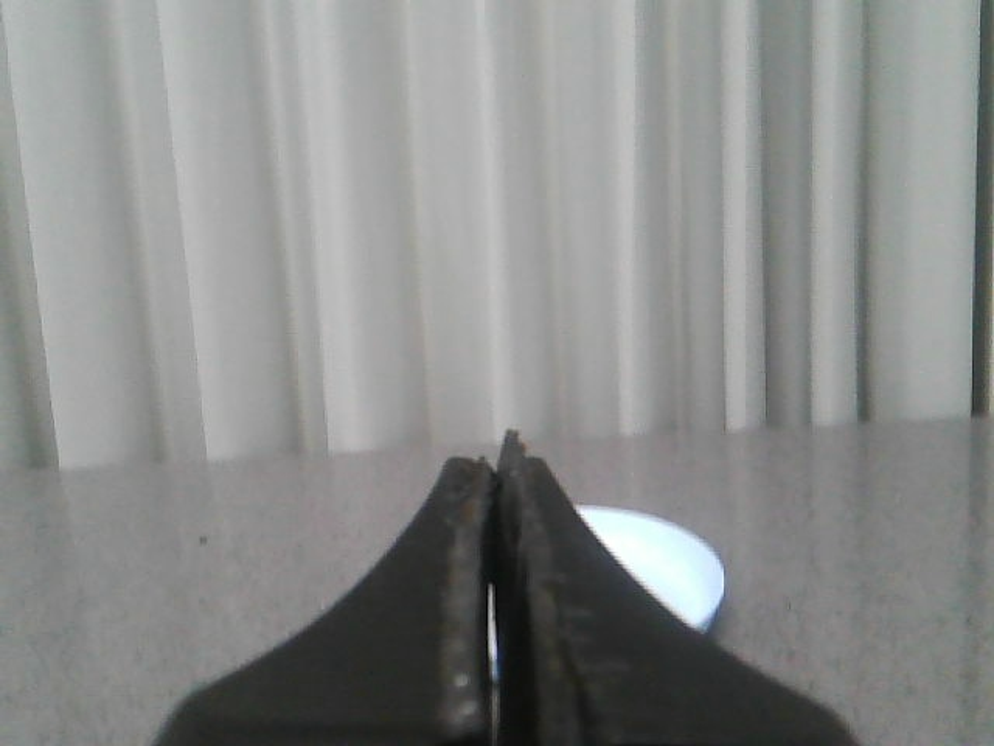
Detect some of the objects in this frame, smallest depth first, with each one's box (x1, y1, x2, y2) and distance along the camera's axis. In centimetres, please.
- white plate: [578, 505, 725, 631]; 46.4 cm
- white curtain: [0, 0, 991, 466]; 74.6 cm

